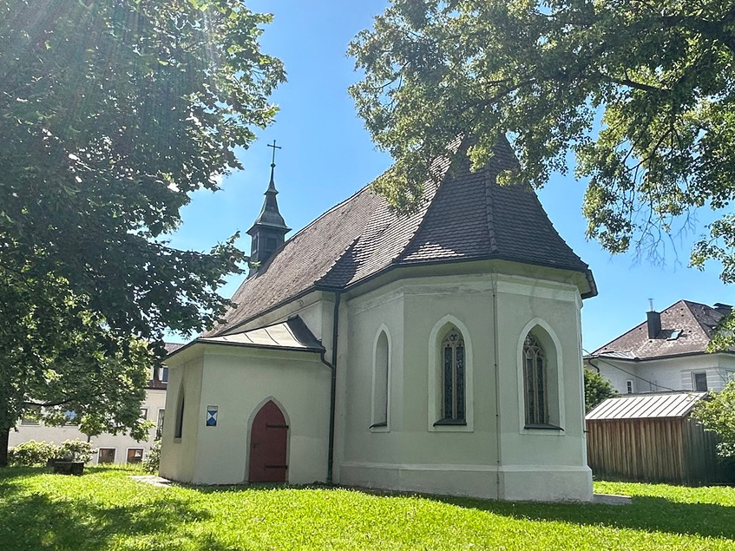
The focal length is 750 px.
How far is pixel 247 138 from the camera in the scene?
10884 mm

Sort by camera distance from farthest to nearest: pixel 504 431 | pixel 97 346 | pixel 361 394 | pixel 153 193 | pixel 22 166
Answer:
1. pixel 361 394
2. pixel 504 431
3. pixel 97 346
4. pixel 153 193
5. pixel 22 166

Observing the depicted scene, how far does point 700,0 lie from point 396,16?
12.5 feet

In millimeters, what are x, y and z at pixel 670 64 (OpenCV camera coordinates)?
(3535, -2458, 8658)

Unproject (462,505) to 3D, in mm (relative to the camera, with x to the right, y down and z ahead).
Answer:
(1714, 4134, 13497)

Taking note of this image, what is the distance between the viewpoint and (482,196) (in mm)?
18072

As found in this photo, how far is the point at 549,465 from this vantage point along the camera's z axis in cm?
1557

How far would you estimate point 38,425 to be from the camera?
183 ft

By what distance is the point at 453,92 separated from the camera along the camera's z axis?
9297 millimetres

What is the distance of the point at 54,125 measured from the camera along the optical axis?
8.40m

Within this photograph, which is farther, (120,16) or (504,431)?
(504,431)

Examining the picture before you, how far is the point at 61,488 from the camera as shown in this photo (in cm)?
1754

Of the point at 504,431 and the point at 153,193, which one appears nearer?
the point at 153,193

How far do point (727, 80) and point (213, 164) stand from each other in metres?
6.59

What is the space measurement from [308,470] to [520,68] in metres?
13.3

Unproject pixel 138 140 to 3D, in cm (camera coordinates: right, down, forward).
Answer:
(-285, -169, 951)

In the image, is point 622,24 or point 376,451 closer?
point 622,24

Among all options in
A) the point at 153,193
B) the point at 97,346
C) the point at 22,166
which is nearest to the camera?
the point at 22,166

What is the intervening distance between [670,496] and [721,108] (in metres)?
10.1

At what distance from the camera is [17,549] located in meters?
9.17

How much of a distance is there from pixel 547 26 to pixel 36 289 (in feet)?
24.7

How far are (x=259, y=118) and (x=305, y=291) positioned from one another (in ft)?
31.4

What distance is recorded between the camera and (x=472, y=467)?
1551 centimetres
